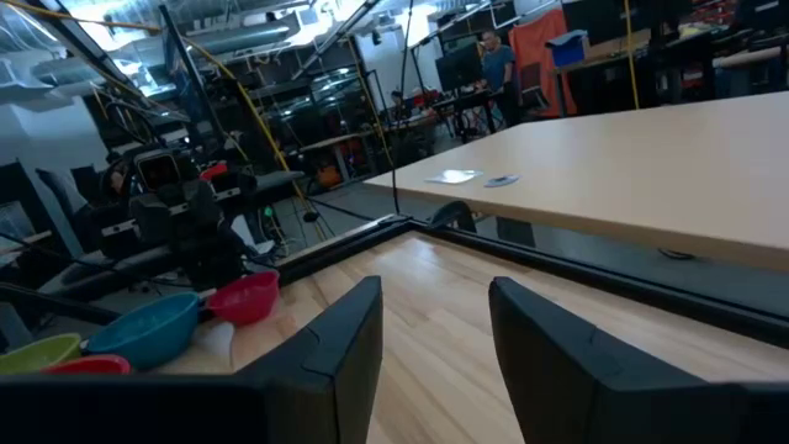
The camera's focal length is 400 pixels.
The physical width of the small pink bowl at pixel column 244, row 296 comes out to 10.2cm.
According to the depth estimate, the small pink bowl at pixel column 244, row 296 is 65.5cm from the camera.
